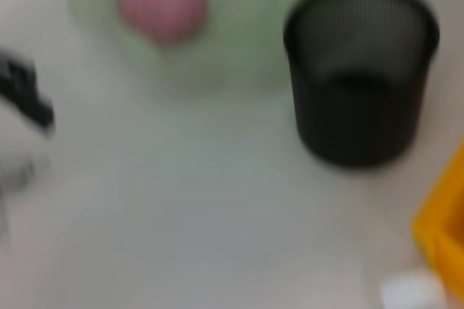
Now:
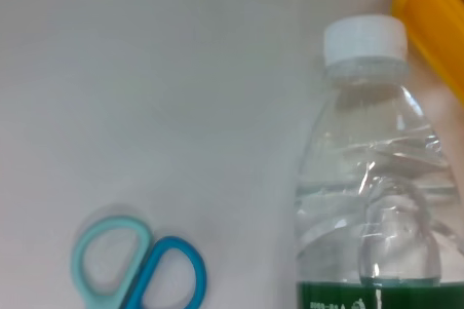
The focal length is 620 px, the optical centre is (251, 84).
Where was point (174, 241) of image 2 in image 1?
out of view
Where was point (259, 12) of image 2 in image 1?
[327, 279]
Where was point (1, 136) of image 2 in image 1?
out of view
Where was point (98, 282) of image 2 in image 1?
out of view
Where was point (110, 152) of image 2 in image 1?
out of view
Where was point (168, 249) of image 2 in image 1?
out of view
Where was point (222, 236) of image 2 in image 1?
out of view
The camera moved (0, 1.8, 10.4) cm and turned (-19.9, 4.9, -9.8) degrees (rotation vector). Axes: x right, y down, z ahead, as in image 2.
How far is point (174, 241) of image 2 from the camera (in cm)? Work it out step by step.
Match in image 1: out of view, so can't triangulate
Depth ~ 24.7 cm
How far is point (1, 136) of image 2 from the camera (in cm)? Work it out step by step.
Match in image 1: out of view, so can't triangulate
Depth ~ 25.9 cm
